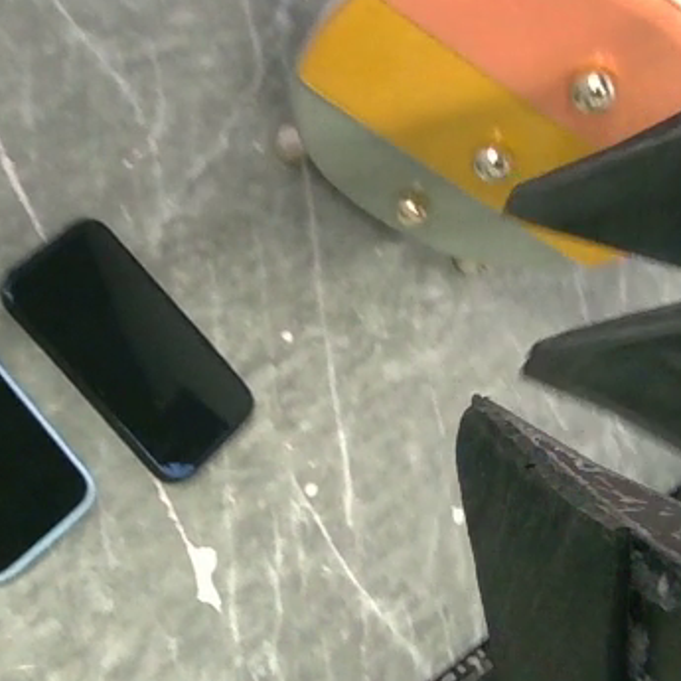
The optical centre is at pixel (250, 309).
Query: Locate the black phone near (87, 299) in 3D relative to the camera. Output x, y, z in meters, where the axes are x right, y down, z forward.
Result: (-0.091, -0.006, 0.480)
